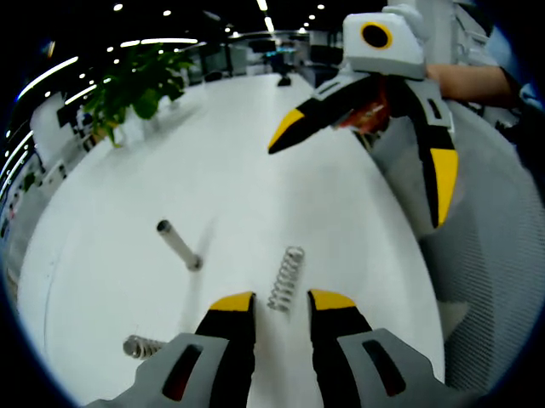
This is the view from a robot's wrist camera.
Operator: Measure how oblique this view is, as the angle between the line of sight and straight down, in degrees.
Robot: Approx. 44 degrees.
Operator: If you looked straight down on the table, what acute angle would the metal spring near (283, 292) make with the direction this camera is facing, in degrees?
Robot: Approx. 23 degrees.
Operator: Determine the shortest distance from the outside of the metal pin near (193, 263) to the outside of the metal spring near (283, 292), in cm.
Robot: Approx. 6.8 cm.
